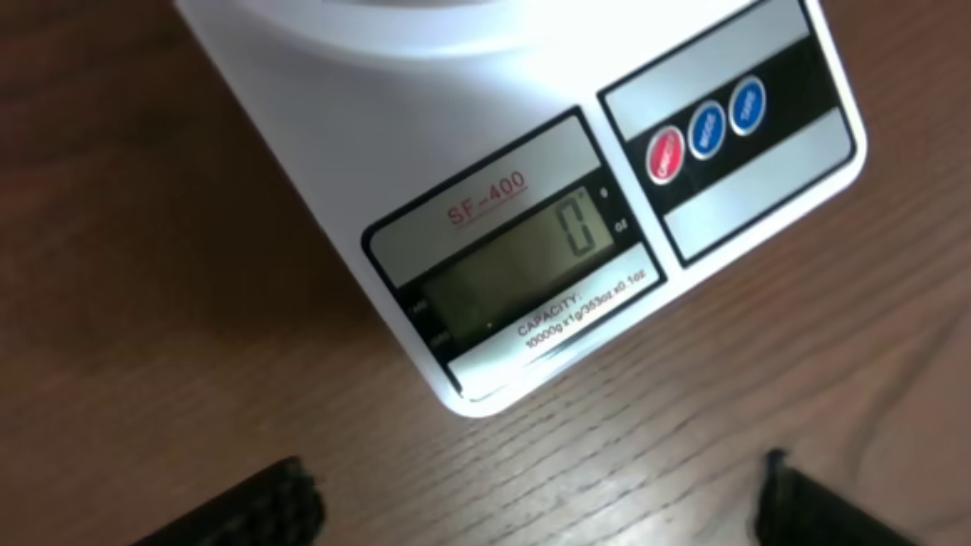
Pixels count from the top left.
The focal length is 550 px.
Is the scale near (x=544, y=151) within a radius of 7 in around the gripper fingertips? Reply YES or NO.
YES.
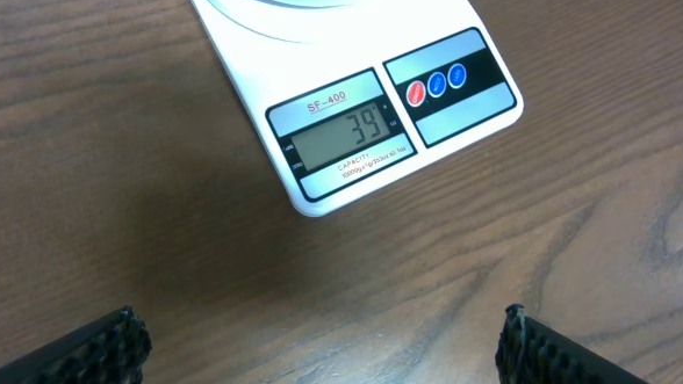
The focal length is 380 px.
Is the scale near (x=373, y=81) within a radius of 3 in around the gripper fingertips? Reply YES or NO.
NO.
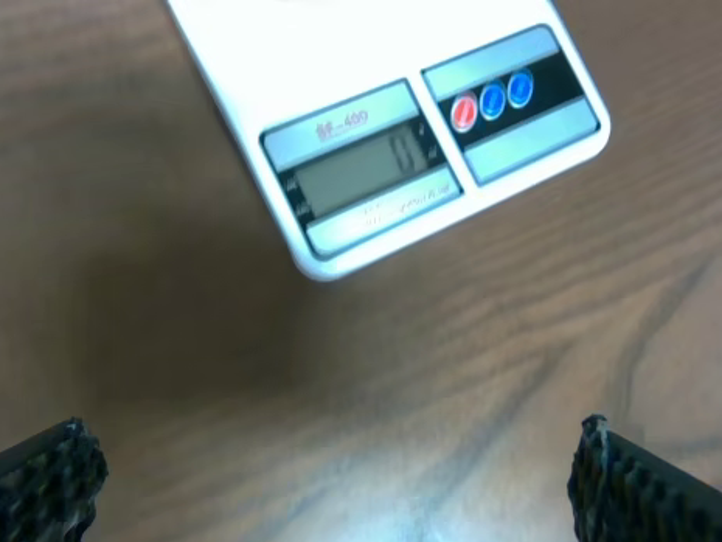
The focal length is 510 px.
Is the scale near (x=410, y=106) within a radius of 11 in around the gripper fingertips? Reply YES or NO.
YES.
